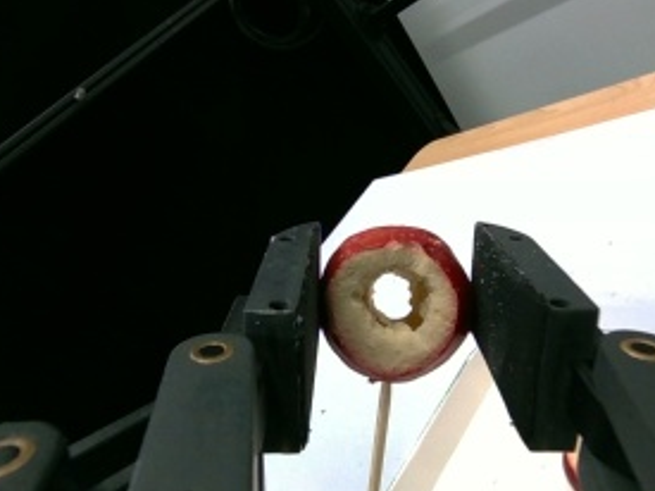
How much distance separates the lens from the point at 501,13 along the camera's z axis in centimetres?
151.8

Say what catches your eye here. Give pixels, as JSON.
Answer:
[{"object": "cored fruit", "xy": [396, 301]}]

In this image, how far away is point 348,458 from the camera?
12.27 inches

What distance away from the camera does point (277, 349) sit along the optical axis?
71 millimetres

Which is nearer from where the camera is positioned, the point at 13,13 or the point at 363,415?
the point at 363,415

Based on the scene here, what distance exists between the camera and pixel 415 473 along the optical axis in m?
0.251

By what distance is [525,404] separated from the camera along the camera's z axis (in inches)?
2.99

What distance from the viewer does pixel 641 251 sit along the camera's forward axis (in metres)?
0.269

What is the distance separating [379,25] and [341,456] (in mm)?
1402

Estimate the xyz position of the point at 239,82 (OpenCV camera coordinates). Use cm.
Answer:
(-23.0, -43.2, 137.2)

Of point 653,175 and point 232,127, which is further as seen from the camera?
point 232,127

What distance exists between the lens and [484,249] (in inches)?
3.63

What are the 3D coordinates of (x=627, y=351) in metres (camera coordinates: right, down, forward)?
(0.039, 0.014, 0.065)

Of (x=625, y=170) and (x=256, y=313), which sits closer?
(x=256, y=313)

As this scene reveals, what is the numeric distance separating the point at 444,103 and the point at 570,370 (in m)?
1.802

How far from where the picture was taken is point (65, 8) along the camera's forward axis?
115.1 cm

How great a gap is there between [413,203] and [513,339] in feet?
1.486

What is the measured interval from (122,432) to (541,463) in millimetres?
205
